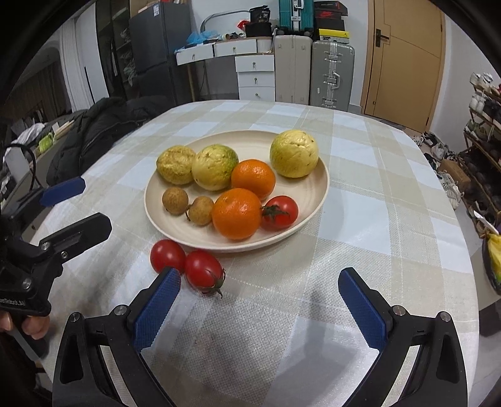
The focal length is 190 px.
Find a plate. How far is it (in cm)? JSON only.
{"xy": [308, 191], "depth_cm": 19.7}
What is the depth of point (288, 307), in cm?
12.6
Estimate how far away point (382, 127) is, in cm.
35.6
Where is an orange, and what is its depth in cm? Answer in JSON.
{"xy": [237, 209], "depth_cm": 14.2}
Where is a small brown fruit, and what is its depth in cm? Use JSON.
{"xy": [174, 199], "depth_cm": 17.0}
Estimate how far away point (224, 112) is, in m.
0.399
